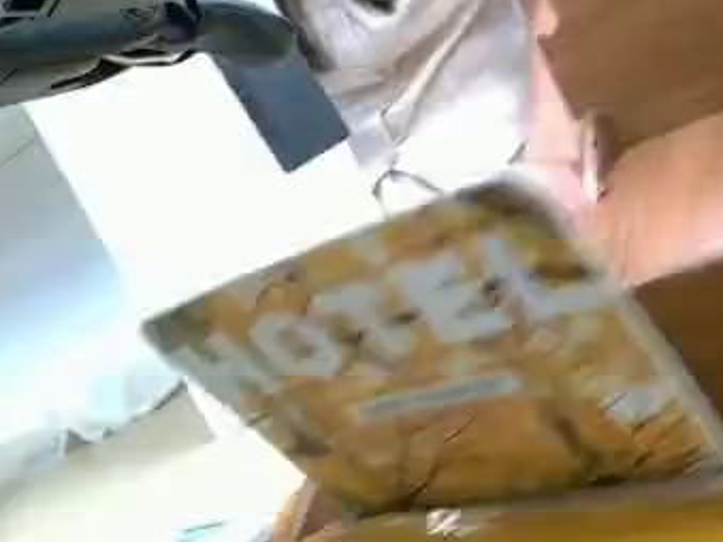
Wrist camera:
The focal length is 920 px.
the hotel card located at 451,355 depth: 9.2 centimetres
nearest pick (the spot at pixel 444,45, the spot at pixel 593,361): the spot at pixel 593,361
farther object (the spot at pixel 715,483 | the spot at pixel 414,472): the spot at pixel 414,472
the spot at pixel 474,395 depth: 9.5 centimetres
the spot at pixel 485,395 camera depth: 9.5 centimetres
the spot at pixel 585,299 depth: 7.9 centimetres
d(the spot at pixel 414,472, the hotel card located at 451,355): 2.4 centimetres
